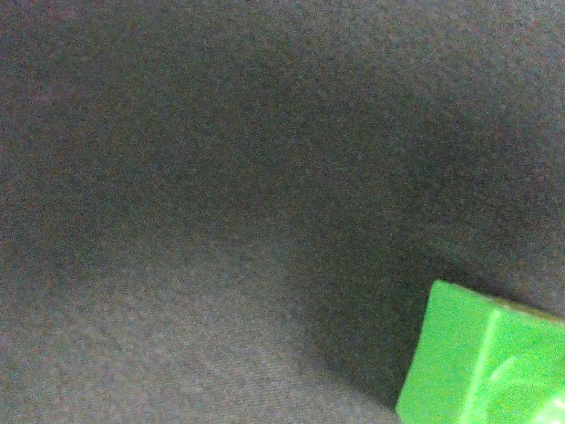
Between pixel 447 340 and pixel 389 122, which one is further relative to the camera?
pixel 389 122

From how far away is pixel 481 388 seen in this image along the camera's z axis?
0.087 metres

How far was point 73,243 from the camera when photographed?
0.420 feet

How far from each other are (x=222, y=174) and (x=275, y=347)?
4.1 centimetres

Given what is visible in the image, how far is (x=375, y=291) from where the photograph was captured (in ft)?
0.411

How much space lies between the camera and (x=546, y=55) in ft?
0.407

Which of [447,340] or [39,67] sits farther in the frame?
[39,67]

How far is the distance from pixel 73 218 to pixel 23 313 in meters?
0.025

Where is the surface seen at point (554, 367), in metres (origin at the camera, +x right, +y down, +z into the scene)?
(0.040, 0.023, 0.082)

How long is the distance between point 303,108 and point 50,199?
0.061 metres

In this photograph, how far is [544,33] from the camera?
12.4 cm

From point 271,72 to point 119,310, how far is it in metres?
0.064

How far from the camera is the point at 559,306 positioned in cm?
12.4

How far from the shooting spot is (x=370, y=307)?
125mm

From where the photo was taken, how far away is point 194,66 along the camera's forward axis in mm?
127

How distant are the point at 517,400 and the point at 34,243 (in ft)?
0.343

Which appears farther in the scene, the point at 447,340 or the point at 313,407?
the point at 313,407

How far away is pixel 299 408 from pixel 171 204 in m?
0.055

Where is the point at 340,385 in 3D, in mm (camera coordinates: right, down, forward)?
(13, 39, 125)

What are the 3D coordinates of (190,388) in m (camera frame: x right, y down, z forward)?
(-0.021, 0.040, 0.127)

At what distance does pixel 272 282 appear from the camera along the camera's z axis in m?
0.126
